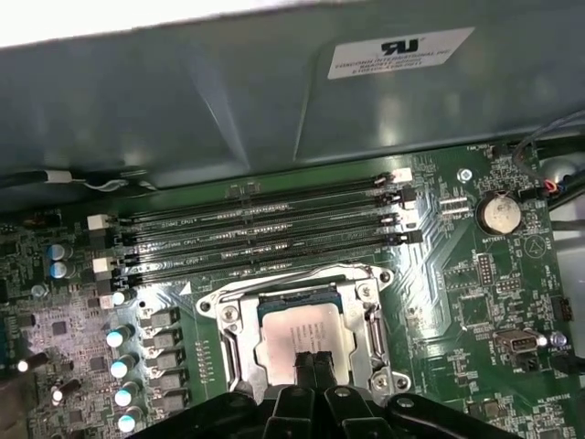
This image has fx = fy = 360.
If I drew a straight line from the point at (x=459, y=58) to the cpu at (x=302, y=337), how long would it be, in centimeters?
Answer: Looks like 14.0cm.
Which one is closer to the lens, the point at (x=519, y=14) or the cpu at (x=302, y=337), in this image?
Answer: Pretty sure it's the point at (x=519, y=14).
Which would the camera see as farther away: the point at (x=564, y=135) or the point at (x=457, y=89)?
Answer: That would be the point at (x=564, y=135).
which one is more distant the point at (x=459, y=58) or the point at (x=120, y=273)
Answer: It would be the point at (x=120, y=273).
